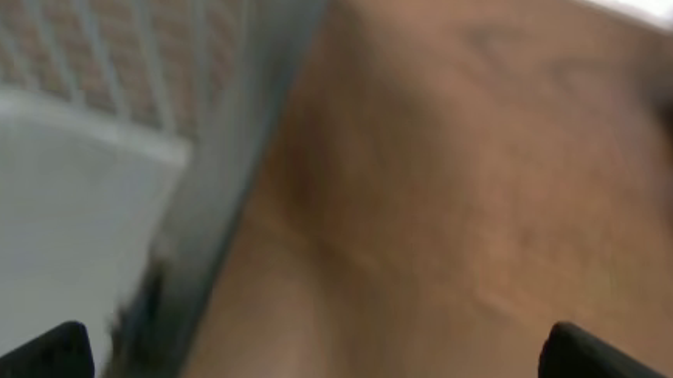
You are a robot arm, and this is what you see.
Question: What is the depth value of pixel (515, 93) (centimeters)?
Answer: 48.1cm

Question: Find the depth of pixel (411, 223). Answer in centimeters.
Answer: 42.4cm

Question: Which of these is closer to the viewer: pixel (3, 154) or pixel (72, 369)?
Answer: Pixel (72, 369)

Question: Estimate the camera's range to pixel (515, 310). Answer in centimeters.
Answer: 41.2cm

